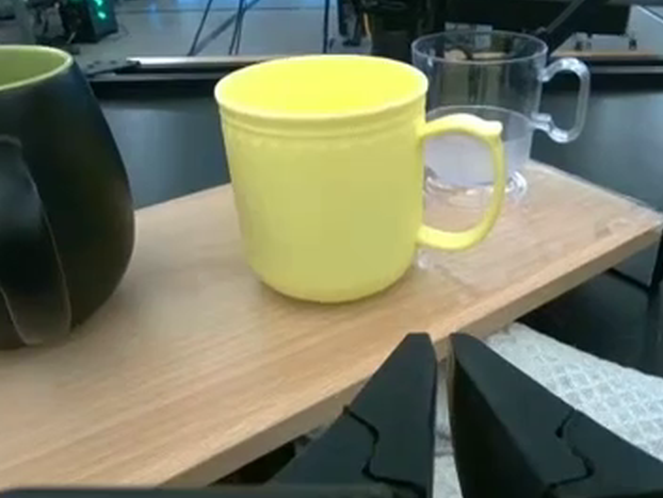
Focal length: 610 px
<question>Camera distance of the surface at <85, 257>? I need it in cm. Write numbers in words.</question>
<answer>Twenty-five centimetres.</answer>
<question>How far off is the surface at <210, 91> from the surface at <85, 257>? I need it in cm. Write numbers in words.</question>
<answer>Fifty-one centimetres.</answer>
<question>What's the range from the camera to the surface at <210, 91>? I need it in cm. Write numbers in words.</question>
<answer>Seventy-two centimetres.</answer>
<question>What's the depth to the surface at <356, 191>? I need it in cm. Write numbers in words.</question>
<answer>Twenty-five centimetres.</answer>
